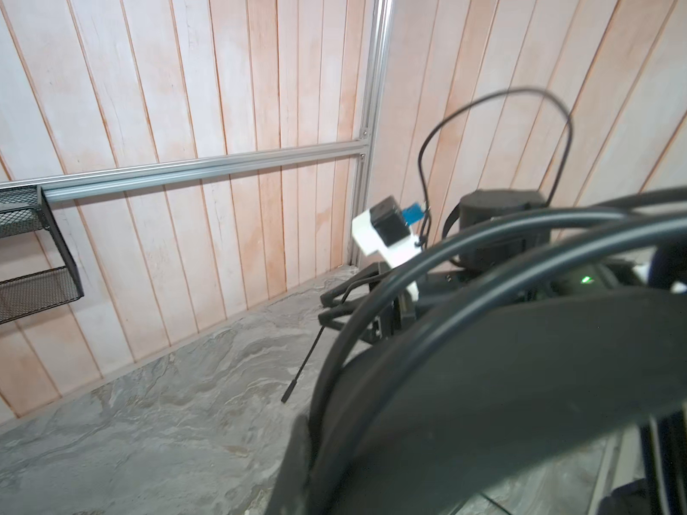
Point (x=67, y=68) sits 40.1 cm from the camera.
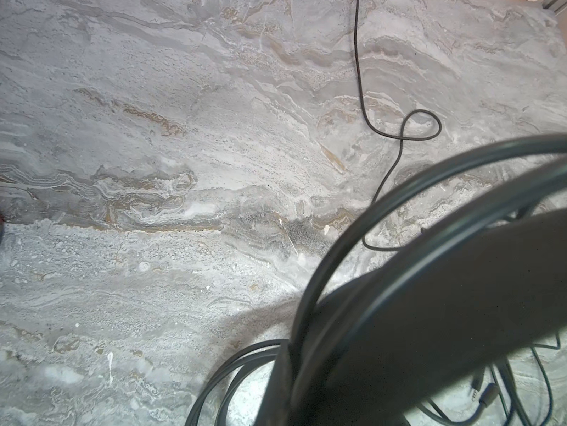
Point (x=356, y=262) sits 31.3 cm from the camera.
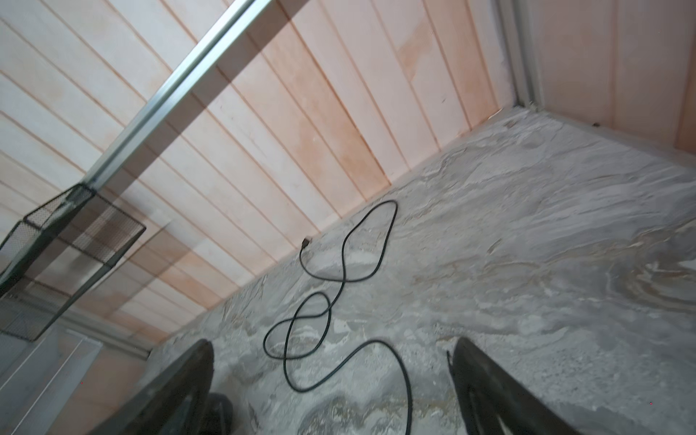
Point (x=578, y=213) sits 27.0 cm from the camera.
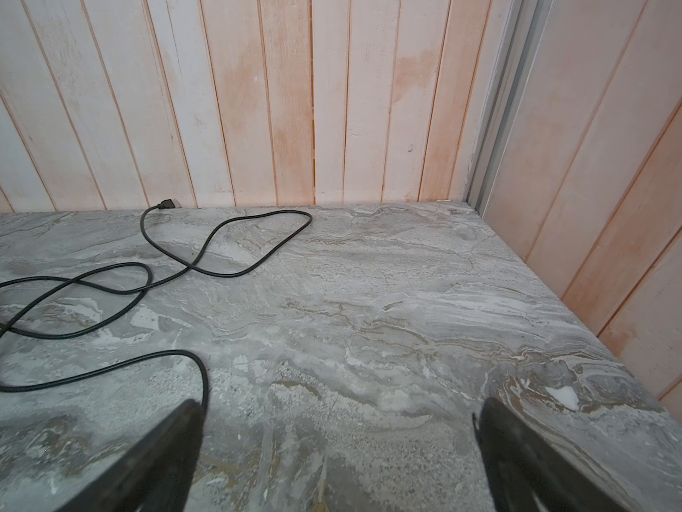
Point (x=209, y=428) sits 19.5 cm from the camera.
